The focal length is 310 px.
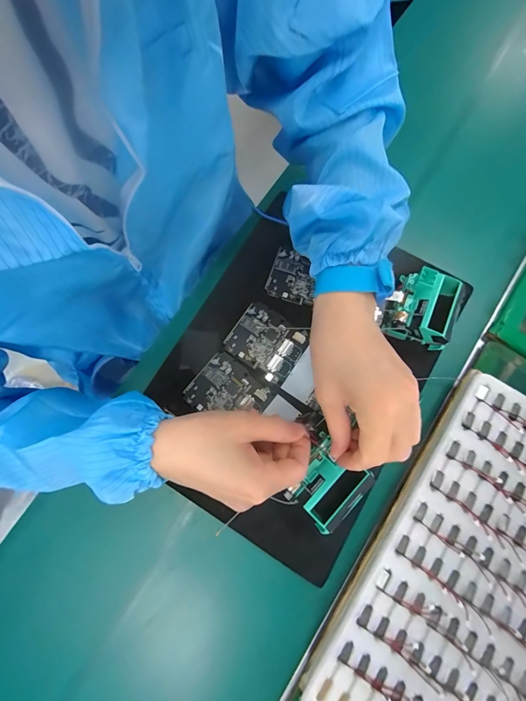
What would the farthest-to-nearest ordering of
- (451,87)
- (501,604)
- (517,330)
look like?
(451,87) → (517,330) → (501,604)

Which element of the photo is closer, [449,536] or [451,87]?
[449,536]

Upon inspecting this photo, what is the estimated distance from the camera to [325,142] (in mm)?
250

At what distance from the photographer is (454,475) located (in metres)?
0.28

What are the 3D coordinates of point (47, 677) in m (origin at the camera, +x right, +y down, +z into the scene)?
(-0.251, 0.380, 0.363)

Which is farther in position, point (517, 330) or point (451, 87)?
point (451, 87)

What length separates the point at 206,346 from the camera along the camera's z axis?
13.43 inches

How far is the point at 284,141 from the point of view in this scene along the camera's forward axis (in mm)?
325

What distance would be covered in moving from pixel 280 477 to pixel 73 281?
22.0 centimetres

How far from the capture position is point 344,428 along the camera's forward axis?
249 mm

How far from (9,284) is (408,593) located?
1.244 ft

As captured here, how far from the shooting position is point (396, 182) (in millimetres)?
255

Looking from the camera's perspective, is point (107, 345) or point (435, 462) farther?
point (107, 345)

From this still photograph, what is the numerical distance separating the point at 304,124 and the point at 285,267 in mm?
137

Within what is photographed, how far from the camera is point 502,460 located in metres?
0.27

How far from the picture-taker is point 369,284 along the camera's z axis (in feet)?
0.79

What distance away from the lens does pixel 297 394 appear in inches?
12.72

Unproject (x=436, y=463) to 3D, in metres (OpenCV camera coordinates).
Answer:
(0.155, 0.101, 0.279)

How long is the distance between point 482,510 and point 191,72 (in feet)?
1.28

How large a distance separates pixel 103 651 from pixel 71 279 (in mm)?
493

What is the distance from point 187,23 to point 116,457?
26.0 cm

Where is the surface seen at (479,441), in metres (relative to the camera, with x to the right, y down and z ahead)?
(0.193, 0.081, 0.279)

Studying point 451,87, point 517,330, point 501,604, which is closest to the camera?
point 501,604
